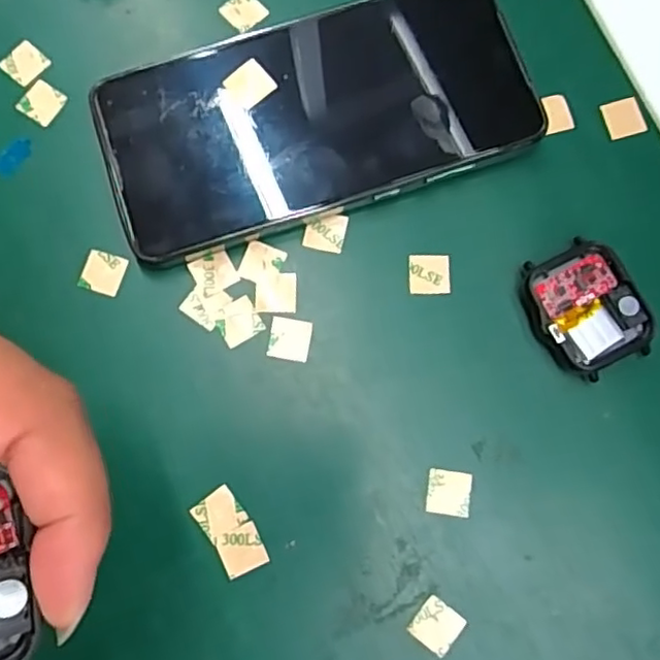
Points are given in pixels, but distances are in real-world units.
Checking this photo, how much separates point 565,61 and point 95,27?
0.637 feet

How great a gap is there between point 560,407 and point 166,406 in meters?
0.145

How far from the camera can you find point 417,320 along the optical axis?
0.815ft

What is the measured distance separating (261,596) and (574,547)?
4.44 inches

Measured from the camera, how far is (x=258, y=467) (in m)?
0.237

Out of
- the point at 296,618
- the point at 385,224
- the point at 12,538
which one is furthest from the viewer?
the point at 385,224

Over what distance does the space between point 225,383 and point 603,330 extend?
0.141m

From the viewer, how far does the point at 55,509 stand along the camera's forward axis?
12.5cm

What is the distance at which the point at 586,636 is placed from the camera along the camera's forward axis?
0.230 metres

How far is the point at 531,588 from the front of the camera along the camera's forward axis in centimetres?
23.2

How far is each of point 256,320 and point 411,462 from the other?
0.256 ft

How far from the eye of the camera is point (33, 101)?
0.850 ft

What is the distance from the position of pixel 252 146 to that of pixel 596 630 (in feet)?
0.701

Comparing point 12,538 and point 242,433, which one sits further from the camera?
point 242,433

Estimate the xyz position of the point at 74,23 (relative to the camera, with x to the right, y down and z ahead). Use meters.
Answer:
(-0.106, -0.127, 0.268)

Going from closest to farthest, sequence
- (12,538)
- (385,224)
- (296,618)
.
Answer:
(12,538) < (296,618) < (385,224)

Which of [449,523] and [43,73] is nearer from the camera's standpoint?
[449,523]

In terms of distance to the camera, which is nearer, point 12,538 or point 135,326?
point 12,538

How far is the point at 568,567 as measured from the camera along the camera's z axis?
0.234 meters

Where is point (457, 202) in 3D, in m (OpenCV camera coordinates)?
(0.049, -0.050, 0.254)

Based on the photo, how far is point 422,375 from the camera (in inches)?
9.64

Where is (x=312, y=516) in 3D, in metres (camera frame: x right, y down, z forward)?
(-0.006, 0.066, 0.234)

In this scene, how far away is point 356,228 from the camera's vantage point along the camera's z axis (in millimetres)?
254
